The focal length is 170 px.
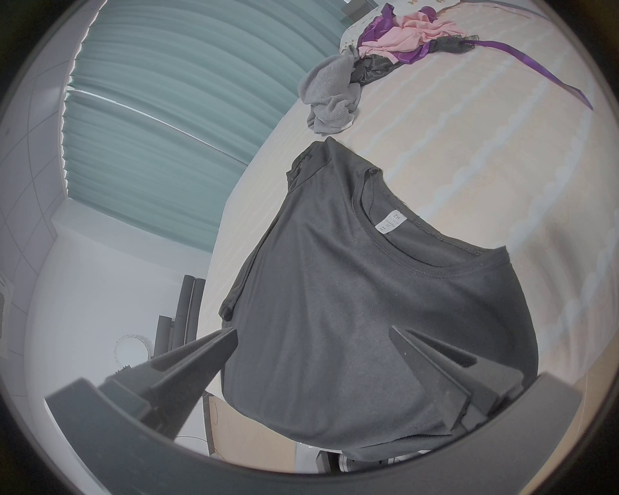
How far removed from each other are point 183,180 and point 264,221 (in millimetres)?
1731

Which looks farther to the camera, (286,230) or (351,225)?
(286,230)

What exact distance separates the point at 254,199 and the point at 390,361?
2.137ft

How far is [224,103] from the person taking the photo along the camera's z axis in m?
1.018

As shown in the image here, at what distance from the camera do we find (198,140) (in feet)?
3.944

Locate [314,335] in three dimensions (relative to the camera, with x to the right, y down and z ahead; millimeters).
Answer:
(7, 113, 200)

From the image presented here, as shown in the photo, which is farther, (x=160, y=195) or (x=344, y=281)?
(x=160, y=195)

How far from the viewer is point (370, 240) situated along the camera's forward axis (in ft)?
0.602

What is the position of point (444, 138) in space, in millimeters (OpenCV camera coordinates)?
(160, -130, 140)

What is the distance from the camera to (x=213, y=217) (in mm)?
1964

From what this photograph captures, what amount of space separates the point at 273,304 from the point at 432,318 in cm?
24.8

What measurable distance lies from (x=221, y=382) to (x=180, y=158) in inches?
73.58

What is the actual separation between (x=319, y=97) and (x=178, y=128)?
161.7 cm

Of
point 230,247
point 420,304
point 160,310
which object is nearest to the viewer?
point 420,304

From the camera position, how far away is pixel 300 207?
0.321 meters

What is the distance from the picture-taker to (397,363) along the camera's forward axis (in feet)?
0.390

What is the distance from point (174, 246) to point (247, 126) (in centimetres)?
200.0

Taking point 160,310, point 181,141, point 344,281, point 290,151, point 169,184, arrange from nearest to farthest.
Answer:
point 344,281 → point 290,151 → point 181,141 → point 169,184 → point 160,310

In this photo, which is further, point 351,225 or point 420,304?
point 351,225

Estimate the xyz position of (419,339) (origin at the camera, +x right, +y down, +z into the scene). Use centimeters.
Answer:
(5.6, 4.7, 6.9)

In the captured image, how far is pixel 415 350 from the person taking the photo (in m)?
0.063

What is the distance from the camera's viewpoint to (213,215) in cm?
194.2

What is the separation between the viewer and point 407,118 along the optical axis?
18.8 centimetres
